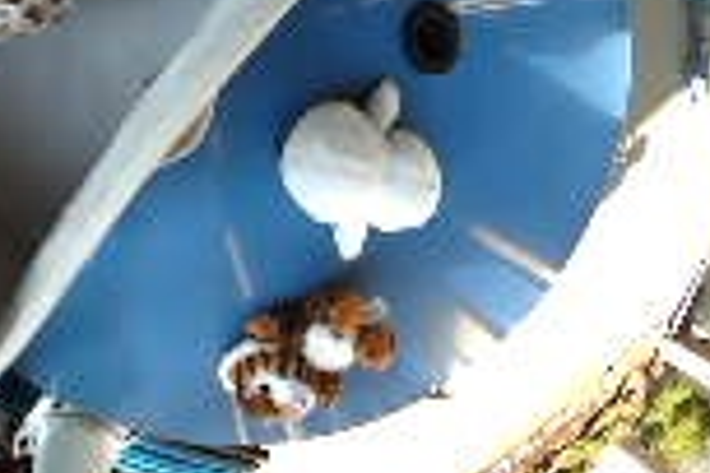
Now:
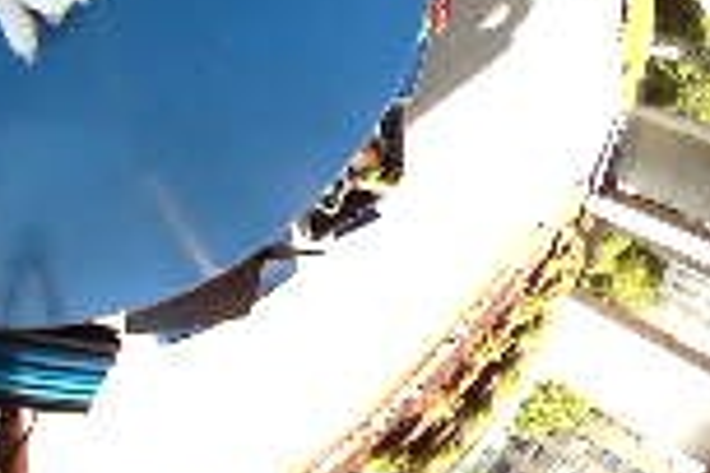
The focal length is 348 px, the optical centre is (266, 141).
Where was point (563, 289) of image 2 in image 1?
[615, 436]
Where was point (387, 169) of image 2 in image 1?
hidden
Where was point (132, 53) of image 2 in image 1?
[407, 251]
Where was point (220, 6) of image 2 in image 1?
[477, 214]
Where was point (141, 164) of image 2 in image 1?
hidden
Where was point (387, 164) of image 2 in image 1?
hidden
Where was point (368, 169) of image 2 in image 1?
hidden
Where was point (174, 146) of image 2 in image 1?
[405, 324]
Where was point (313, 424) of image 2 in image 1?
out of view
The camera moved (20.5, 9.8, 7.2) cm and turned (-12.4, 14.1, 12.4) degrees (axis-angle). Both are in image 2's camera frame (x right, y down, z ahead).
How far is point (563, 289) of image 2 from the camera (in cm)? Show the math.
In image 1: (615, 436)
Lens distortion: too large to triangulate
Estimated depth ≈ 514.8 cm
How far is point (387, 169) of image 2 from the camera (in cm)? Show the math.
In image 1: hidden, so can't triangulate
Estimated depth ≈ 138.0 cm
